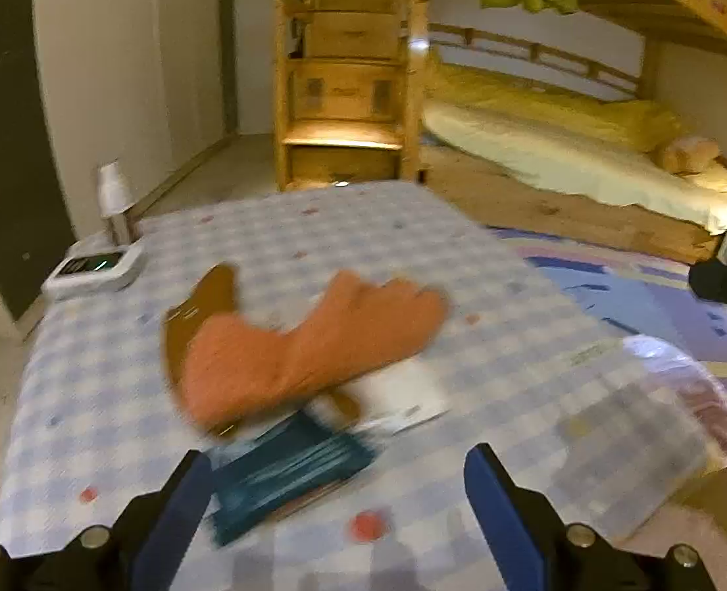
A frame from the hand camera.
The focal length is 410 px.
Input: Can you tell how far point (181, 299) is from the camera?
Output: That's 293 mm.
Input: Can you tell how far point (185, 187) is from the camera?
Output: That's 1745 mm.
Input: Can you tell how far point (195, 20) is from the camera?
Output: That's 1640 mm.
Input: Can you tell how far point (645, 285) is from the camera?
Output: That's 1248 mm.
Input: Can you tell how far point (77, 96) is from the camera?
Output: That's 951 mm.
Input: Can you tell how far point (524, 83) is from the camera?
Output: That's 2379 mm.
